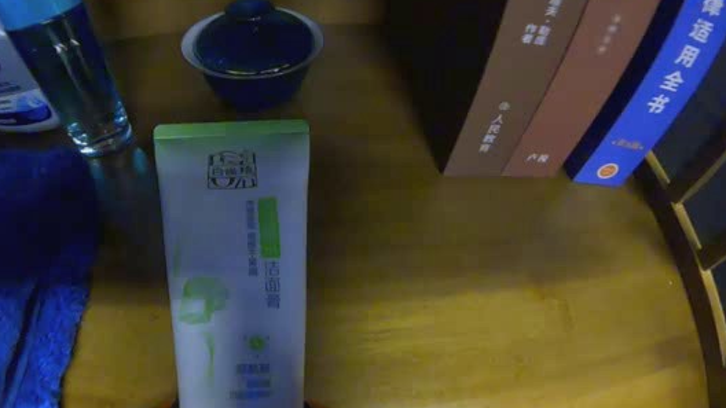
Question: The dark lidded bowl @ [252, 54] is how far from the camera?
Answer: The depth is 21.4 cm.

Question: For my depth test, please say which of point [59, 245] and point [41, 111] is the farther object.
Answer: Point [41, 111] is further away.

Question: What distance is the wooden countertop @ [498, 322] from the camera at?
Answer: 19.4 cm or so.

